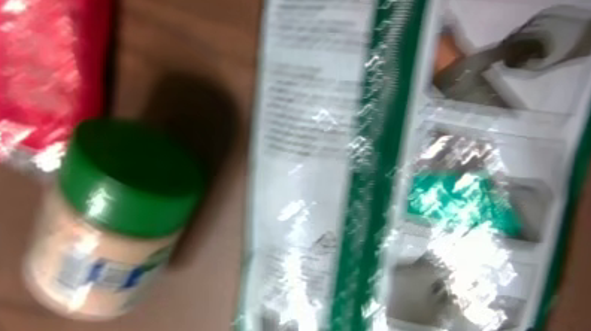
Of the two, the red pouch at (x=30, y=27) and the jar, which is closest to the camera? The jar is in front.
Is the breadth of the jar smaller than 0.1 metres? True or false? True.
Can you estimate how long the jar is? Report lengths in meters. 0.100 metres, roughly.
What is the direct line distance between the jar at (x=123, y=196) and the red pouch at (x=30, y=27)? Report lengths in meters. Best guess: 0.109 metres.
